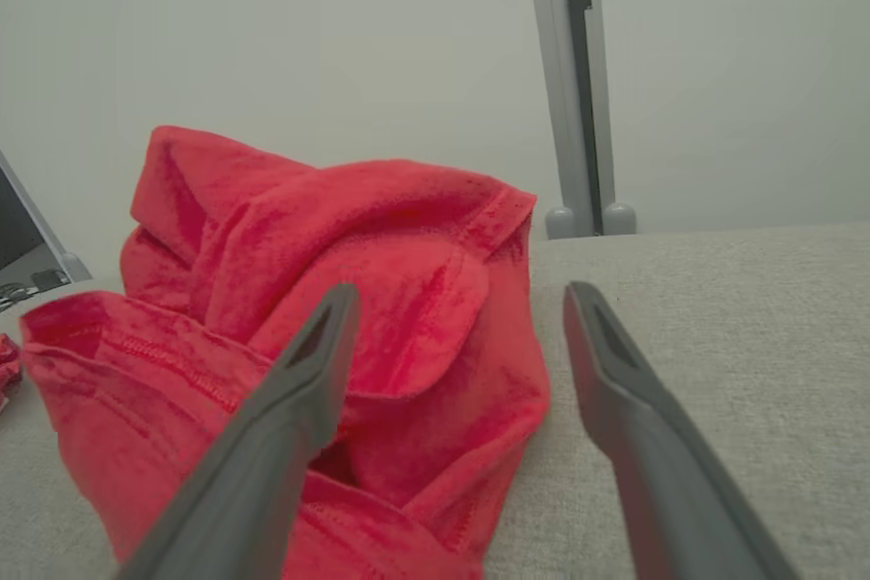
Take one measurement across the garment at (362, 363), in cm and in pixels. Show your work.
True span ≈ 18.4 cm
Opposite edges: (24, 332), (546, 380)
Span in pixels = √((546 − 24)² + (380 − 332)²) = 524 px
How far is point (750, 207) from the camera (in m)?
0.568
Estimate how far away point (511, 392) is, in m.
0.170
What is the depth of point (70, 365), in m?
0.162
